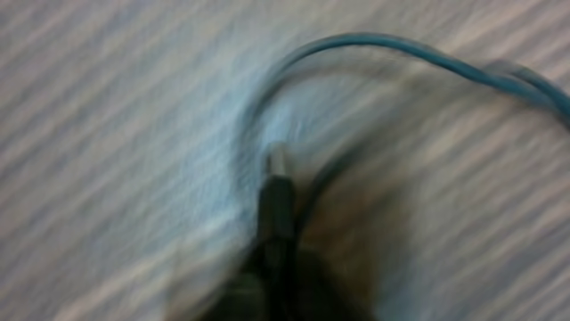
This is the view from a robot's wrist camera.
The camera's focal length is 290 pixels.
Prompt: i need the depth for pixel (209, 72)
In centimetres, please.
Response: 10.3

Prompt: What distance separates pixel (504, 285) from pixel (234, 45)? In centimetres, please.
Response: 12.4

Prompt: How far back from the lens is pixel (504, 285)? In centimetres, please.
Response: 9.5

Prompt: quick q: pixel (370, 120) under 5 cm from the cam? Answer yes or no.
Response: no

